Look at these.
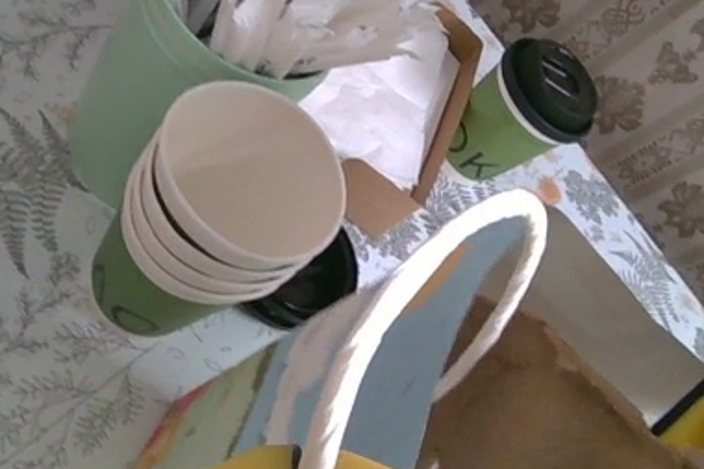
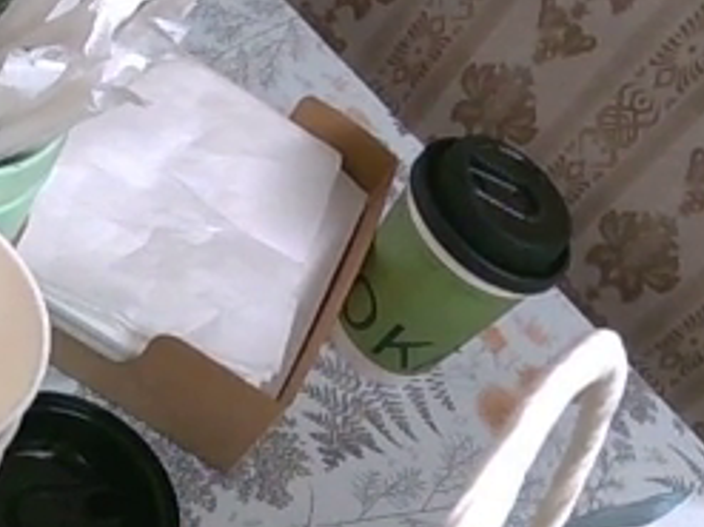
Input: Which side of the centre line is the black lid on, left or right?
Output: Right
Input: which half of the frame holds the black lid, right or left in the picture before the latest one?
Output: Right
